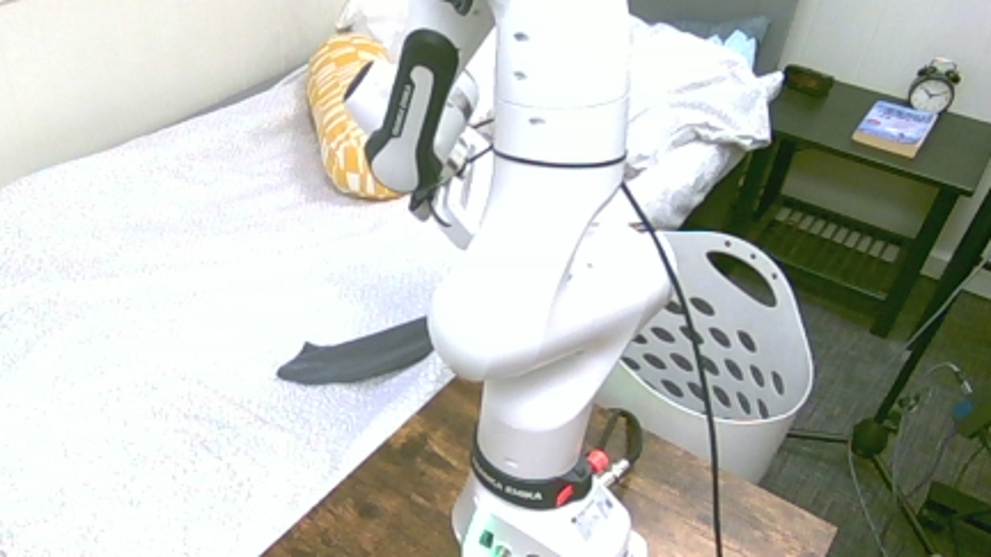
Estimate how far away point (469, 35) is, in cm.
91.7
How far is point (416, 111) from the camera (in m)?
0.993
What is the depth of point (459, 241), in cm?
121.8
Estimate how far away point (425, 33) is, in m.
0.920
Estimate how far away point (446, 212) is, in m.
1.194
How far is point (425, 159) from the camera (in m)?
1.054
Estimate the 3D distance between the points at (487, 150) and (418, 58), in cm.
40.5
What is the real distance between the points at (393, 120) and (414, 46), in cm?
10.7
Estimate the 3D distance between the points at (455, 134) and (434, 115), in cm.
11.4
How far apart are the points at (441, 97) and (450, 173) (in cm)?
25.4
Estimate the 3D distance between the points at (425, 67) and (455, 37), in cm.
4.3
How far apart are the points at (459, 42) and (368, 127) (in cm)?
27.9
